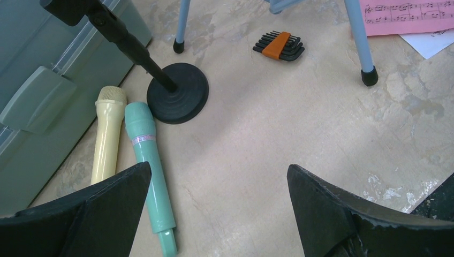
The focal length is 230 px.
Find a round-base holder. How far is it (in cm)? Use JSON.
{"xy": [179, 99], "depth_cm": 37.6}
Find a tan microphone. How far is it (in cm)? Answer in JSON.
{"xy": [107, 134], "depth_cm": 37.1}
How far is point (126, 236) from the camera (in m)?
0.11
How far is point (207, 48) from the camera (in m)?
0.41
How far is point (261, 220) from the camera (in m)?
0.31
